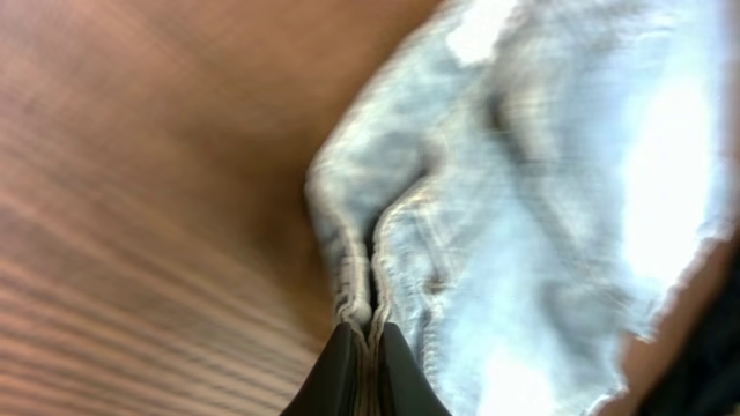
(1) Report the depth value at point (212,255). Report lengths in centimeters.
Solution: 12.7 cm
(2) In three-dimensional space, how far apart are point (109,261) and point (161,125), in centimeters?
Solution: 4.4 cm
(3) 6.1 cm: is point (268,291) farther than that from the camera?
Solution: yes
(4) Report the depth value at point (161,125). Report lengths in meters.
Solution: 0.104 m
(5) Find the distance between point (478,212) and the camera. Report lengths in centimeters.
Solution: 16.4 cm
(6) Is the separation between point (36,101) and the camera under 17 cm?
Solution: yes
